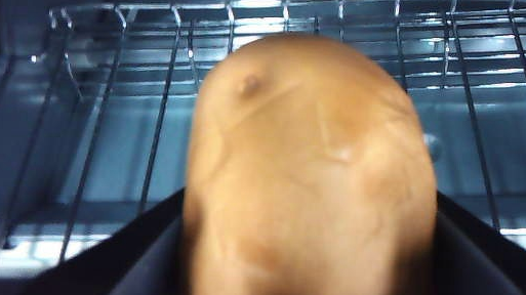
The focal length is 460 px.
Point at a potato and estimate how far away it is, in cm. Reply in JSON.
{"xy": [309, 186], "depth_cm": 8.2}
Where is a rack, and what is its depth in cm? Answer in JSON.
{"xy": [398, 23], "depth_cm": 23.2}
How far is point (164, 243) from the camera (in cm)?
9.6
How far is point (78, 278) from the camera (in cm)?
7.8
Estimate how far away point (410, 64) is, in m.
0.24
